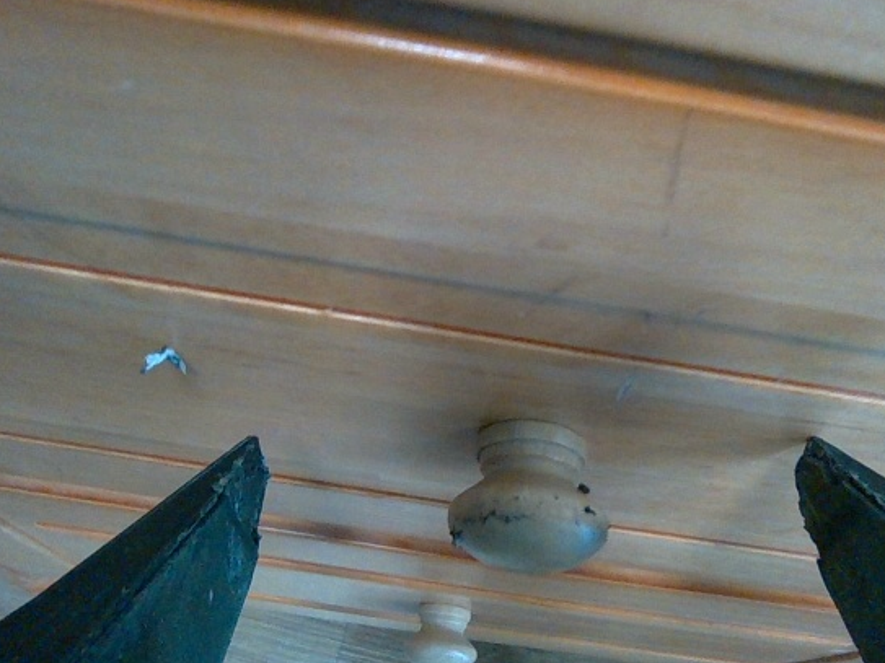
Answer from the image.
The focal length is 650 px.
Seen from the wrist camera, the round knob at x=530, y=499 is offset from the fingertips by 0.1 centimeters right.
